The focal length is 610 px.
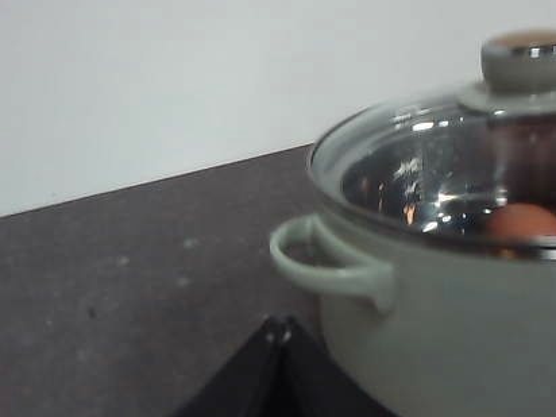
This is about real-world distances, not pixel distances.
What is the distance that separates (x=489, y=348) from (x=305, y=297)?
0.762 feet

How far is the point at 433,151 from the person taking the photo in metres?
0.41

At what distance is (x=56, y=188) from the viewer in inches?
29.34

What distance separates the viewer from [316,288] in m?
0.27

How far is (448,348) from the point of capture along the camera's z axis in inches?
10.39

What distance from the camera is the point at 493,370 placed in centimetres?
25.6

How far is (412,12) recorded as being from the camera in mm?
777

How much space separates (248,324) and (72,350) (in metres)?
0.13

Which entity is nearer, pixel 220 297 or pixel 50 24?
pixel 220 297

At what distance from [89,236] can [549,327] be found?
50.5 centimetres

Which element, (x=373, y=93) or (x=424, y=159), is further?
(x=373, y=93)

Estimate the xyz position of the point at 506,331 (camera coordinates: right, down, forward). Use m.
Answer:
(0.092, 0.049, 0.246)

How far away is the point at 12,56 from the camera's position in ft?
2.21

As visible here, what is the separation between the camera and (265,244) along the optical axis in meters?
0.57

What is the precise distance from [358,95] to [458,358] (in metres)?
0.58

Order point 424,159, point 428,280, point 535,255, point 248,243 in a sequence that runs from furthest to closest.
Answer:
point 248,243 → point 424,159 → point 428,280 → point 535,255

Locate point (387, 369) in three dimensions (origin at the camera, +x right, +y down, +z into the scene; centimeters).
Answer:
(5.4, 7.8, 29.8)

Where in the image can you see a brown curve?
(526,223)
